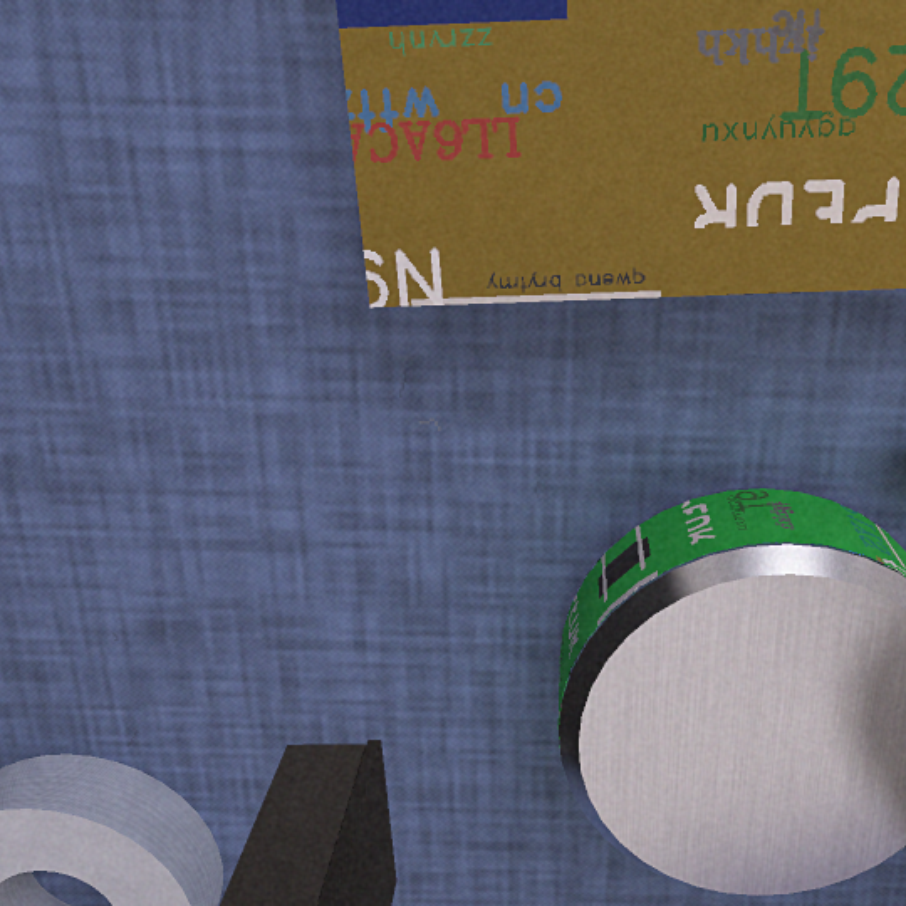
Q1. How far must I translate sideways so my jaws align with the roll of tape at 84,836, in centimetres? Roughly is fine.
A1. 12cm left

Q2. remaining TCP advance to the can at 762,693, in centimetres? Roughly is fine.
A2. 7cm

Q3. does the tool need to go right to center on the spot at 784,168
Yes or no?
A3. Yes

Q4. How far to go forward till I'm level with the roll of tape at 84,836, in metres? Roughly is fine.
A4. 0.08m

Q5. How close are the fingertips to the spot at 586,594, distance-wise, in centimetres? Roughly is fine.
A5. 9cm

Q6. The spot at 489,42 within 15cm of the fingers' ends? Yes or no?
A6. Yes

